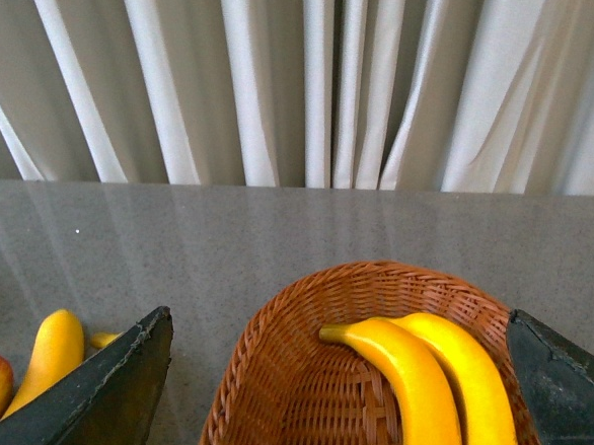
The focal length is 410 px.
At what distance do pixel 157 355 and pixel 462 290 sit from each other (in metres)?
0.319

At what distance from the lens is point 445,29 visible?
1.720ft

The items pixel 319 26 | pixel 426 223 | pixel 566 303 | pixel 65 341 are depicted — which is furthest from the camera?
pixel 426 223

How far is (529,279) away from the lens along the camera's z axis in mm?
467

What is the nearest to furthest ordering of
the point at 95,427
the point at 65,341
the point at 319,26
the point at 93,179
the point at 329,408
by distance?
the point at 95,427 → the point at 329,408 → the point at 65,341 → the point at 319,26 → the point at 93,179

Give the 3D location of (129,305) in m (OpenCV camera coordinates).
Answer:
(-0.185, 0.092, 0.447)

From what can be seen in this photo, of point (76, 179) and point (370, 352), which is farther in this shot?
point (76, 179)

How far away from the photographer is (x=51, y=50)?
636 millimetres

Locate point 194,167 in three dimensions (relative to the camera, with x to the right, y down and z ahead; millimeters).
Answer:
(-171, -91, 679)

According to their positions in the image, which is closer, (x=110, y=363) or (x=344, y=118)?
(x=110, y=363)

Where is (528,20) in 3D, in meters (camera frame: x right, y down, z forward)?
(0.277, -0.241, 0.476)

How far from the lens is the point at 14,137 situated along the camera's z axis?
0.674 m

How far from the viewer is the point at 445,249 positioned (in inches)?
20.56

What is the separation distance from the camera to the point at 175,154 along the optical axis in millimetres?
673

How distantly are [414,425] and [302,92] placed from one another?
1.609 ft

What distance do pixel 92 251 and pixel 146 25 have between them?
0.313m

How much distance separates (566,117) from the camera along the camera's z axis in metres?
0.581

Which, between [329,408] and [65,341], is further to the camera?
[65,341]

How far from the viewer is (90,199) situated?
667 mm

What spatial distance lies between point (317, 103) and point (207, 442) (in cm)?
47.3

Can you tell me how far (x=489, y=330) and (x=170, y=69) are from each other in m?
0.526

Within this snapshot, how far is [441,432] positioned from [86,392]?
0.827ft

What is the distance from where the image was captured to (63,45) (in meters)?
0.585
